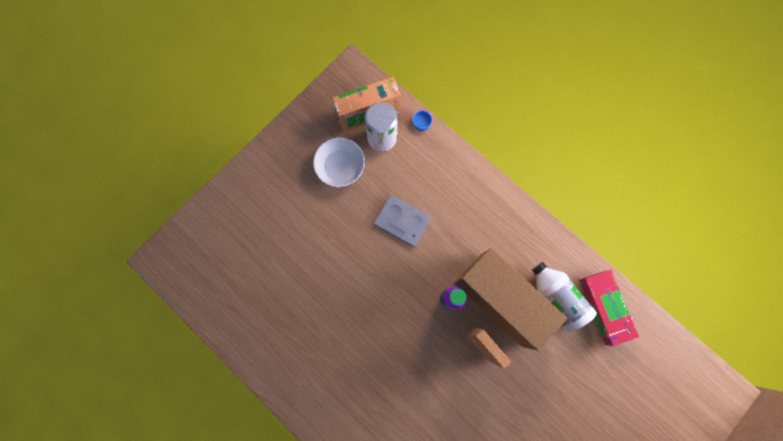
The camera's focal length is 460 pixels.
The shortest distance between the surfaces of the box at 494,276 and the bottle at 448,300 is 0.01 m.
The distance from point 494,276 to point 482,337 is 0.12 m.
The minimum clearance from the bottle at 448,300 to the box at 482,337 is 0.05 m.
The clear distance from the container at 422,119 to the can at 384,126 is 0.04 m.
